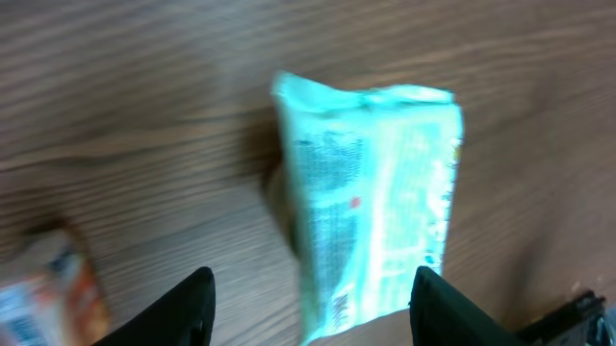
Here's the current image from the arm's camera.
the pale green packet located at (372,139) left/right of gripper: Right
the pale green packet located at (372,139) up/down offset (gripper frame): Up 33 mm
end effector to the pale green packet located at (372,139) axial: 38 mm
